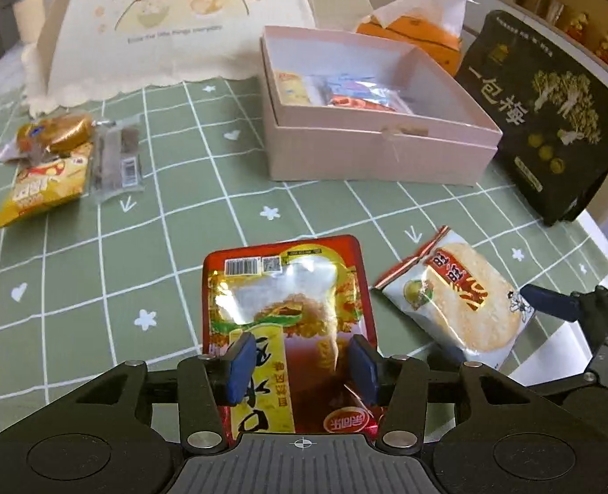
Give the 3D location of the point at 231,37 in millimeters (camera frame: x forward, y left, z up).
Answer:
(334, 86, 253)

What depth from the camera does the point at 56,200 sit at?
179mm

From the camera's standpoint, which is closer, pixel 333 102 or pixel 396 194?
pixel 396 194

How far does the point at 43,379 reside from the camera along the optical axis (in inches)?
5.30

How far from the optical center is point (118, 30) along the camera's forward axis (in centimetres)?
29.2

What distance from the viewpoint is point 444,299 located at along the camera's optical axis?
0.620 ft

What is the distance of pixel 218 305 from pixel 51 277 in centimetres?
12.4

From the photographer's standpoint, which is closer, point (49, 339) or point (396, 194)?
point (49, 339)

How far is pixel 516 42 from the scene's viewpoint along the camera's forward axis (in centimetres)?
26.7

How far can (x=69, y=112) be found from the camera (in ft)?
0.947

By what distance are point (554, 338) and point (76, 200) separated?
0.397 m

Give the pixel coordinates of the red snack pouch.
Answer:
[287,293]

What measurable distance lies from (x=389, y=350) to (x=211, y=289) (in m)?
0.110

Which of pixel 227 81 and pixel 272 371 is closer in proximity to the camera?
pixel 272 371

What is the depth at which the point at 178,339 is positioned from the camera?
16.8 cm

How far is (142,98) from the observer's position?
30.7 cm

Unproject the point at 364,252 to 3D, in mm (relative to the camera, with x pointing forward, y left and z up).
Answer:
(223, -41, -3)

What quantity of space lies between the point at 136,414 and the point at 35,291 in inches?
6.88
